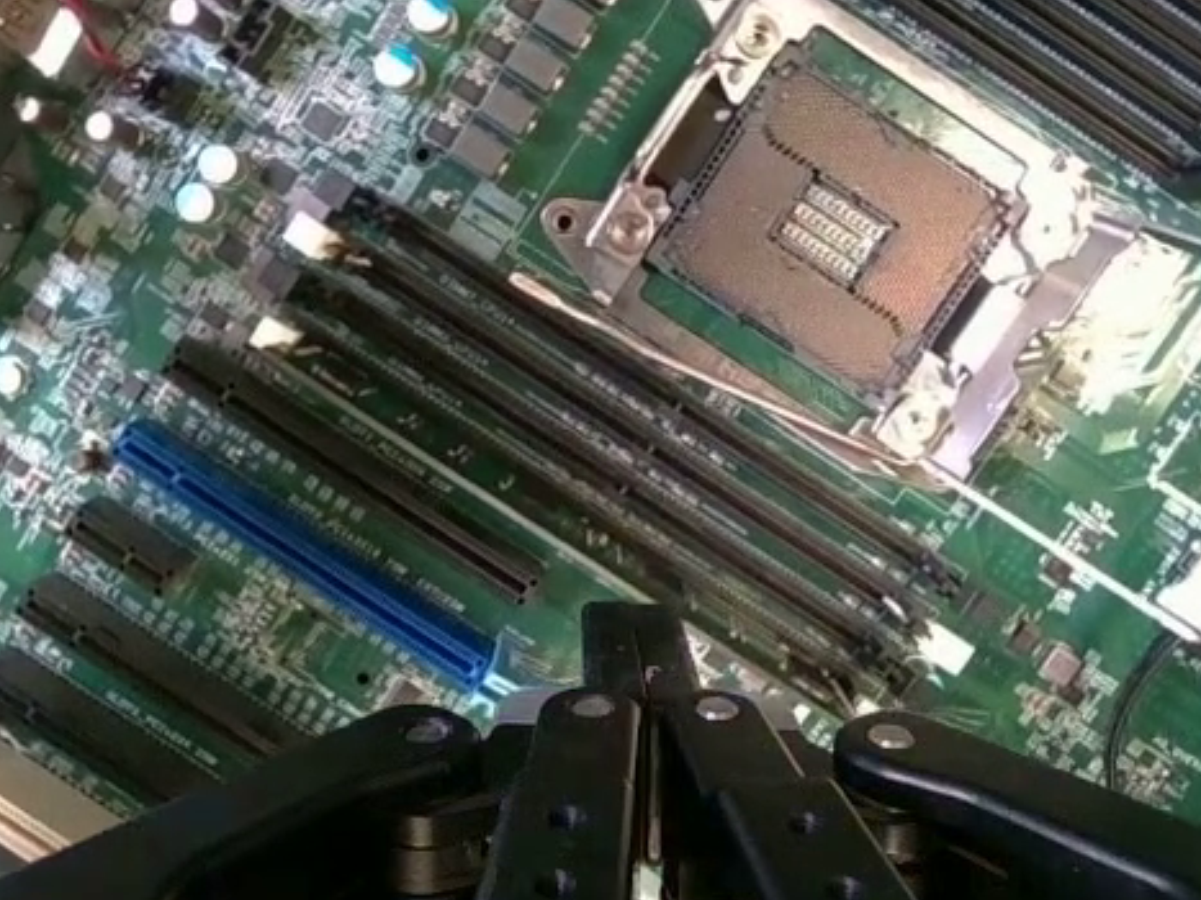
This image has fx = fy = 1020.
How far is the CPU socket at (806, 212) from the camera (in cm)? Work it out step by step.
Real span ≈ 8.6 cm
Opposite edges: (662, 117), (1025, 357)
Span in pixels = √((1025 - 662)² + (357 - 117)²) = 435 px
Distance from the camera = focal length × real span / span in pixels = 1020 × 8.6 / 435 = 20.2 cm
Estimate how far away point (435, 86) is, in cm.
20.9
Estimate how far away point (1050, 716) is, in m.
0.213
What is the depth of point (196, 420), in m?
0.218
